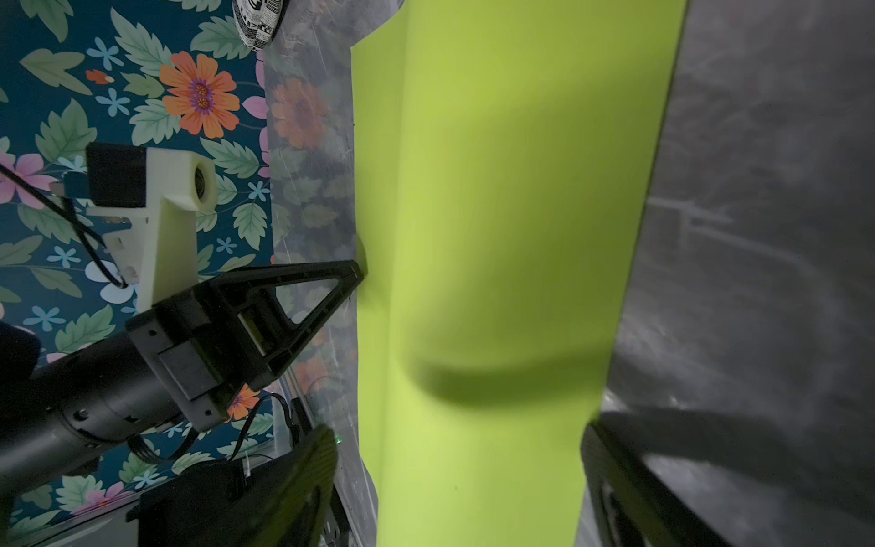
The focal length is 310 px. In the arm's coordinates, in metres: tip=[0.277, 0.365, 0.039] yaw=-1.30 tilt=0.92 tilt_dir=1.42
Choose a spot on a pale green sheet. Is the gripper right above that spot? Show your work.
Pale green sheet: pixel (508, 97)
Spot straight below the gripper: (508, 409)
Gap right in the image ~ 0.003 m
Gap up in the image ~ 0.098 m
Image right, in the arm's axes = (cos(yaw), sin(yaw)) = (cos(-1.30), sin(-1.30)) = (0.267, -0.964)
Image up, in the arm's axes = (-sin(yaw), cos(yaw)) = (0.964, 0.267)
Move = gap right * image right + gap up * image up = 0.003 * (0.267, -0.964) + 0.098 * (0.964, 0.267) = (0.095, 0.023) m
New position = tip + move = (0.277, 0.365) + (0.095, 0.023) = (0.372, 0.388) m
Length of the move = sqrt(0.095**2 + 0.023**2) = 0.098 m
Lined up (within 0.02 m)? 0.098 >= 0.02, so no
